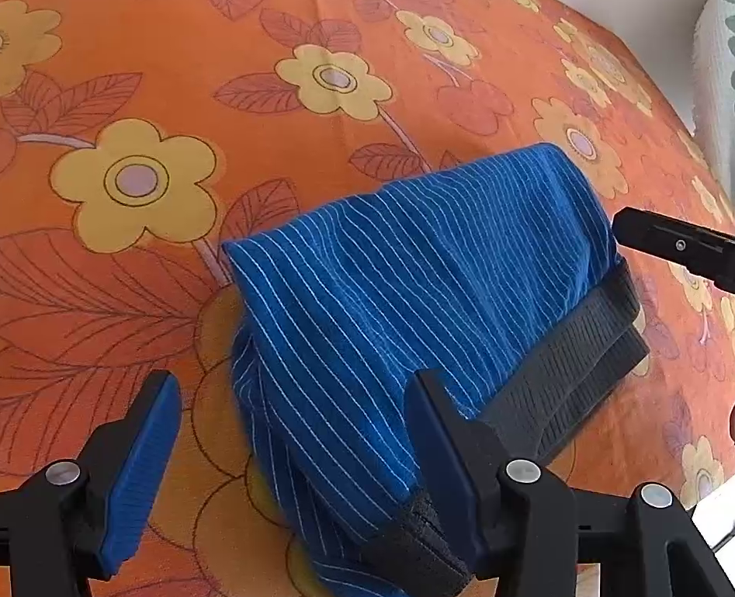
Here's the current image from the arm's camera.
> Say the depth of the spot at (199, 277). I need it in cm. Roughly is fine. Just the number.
17
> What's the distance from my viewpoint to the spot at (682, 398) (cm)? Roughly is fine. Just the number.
25
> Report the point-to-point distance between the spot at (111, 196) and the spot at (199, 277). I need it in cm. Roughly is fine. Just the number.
5
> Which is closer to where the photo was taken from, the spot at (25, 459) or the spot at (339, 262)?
spot at (25, 459)
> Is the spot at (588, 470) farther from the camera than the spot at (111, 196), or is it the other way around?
spot at (588, 470)
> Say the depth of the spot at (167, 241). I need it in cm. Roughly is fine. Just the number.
17
